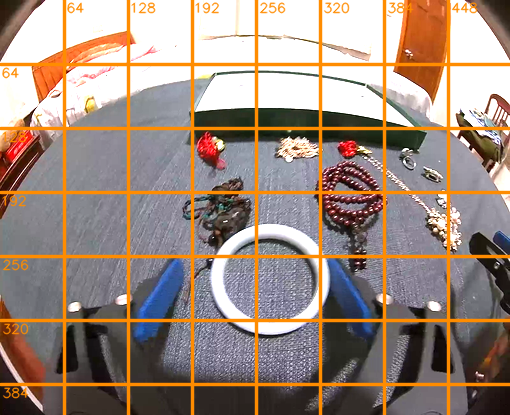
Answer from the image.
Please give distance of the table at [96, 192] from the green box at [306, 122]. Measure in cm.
Roughly 24.1 cm in a straight line.
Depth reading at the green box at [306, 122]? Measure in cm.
19.7 cm or so.
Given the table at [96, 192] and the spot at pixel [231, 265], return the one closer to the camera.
That's the spot at pixel [231, 265].
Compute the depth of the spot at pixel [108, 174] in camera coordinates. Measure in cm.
Maybe 17.5 cm.
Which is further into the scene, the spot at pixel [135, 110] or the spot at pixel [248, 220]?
The spot at pixel [135, 110].
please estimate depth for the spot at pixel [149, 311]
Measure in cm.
6.3 cm, roughly.
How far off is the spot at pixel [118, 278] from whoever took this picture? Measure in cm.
Its depth is about 10.5 cm.
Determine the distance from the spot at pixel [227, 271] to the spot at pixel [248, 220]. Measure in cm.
Around 4.0 cm.
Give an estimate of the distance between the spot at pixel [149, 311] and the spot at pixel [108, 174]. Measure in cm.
It comes to 18.4 cm.
